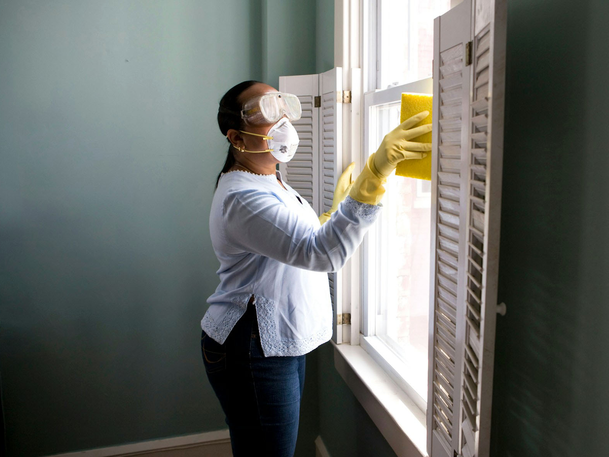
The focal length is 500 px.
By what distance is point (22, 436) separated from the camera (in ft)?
7.29

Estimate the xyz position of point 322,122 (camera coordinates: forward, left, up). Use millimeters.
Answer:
(1838, -65, 387)

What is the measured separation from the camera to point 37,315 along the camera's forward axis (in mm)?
2154

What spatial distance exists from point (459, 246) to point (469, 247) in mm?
49

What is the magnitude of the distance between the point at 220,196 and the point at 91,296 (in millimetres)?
1230

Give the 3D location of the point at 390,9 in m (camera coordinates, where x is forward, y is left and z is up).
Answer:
(1.57, -0.27, 0.68)

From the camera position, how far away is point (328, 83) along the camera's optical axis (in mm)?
1773

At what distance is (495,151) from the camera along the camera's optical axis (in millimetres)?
695

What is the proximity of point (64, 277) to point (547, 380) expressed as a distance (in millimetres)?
1959

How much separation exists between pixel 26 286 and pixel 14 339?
0.24 meters

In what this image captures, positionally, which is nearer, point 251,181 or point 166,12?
point 251,181

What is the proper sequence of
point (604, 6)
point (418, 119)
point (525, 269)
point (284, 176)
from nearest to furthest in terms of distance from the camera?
1. point (604, 6)
2. point (525, 269)
3. point (418, 119)
4. point (284, 176)

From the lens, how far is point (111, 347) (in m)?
2.25

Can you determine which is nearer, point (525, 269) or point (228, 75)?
point (525, 269)

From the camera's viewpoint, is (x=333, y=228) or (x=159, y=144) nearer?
(x=333, y=228)

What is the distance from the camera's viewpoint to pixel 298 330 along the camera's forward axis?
132cm

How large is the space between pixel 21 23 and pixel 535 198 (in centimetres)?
203

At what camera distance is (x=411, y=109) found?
114 centimetres

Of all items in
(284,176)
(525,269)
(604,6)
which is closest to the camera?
(604,6)

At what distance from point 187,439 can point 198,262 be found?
0.84m

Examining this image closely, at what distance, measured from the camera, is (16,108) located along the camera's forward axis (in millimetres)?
2015

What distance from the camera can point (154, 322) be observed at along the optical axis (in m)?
2.27

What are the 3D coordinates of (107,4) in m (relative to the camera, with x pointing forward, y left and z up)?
(2.03, 0.79, 0.90)
